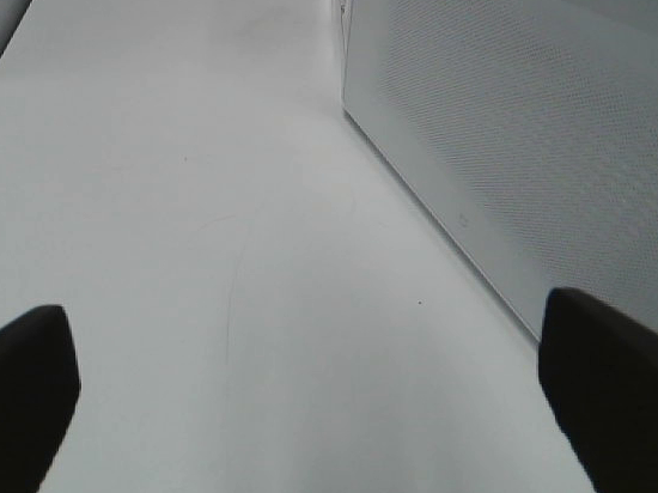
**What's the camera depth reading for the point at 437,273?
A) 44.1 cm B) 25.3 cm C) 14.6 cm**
A

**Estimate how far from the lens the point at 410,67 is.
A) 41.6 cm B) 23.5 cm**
A

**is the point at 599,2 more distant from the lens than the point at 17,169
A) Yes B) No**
B

